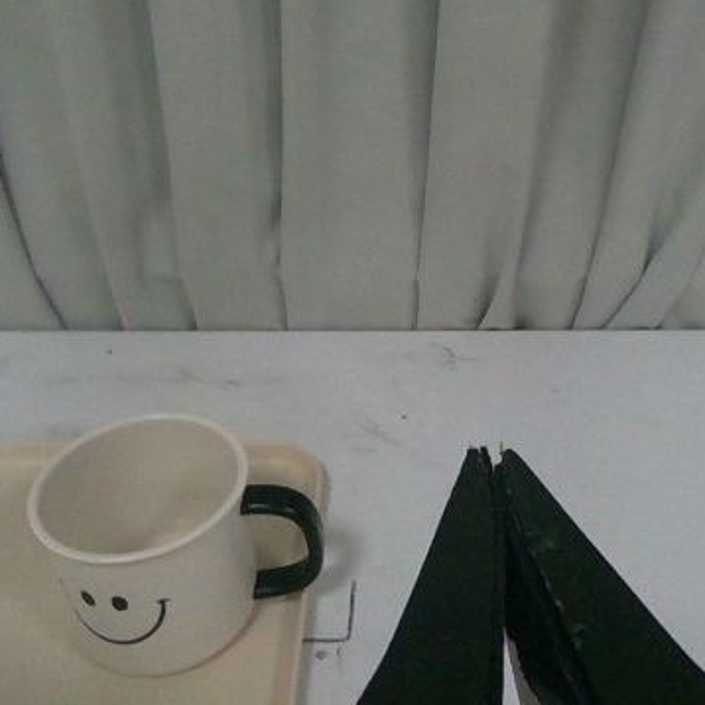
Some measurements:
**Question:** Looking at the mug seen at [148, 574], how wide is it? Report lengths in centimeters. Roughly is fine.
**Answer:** The true width of the mug seen at [148, 574] is 10 cm.

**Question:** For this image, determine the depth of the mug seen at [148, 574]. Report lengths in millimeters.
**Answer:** From where the picture was taken, the mug seen at [148, 574] is about 314 mm away.

